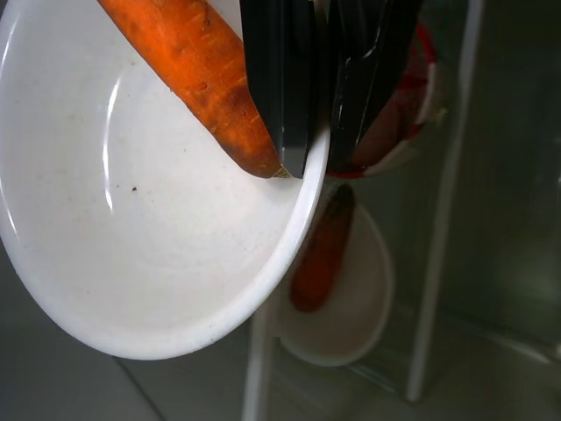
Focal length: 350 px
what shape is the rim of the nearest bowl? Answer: it's round, though part of it is cut off by the edge of the photo.
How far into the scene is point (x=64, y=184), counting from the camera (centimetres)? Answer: ~16.5 cm
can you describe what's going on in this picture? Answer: a black gripper is at the rim of a white bowl that has a carrot in it. behind that there's a second white dish with a darker, blurry carrot, plus something red and white partly hidden by the gripper. the background is dim and greyish green, with a few pale bars or edges running through it.
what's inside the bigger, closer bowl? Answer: there's an orange carrot in it.
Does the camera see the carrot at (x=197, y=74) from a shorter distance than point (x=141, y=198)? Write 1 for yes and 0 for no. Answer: 1
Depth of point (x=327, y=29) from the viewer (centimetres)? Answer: ~6.7 cm
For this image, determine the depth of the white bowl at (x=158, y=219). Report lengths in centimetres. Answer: ~15.7 cm
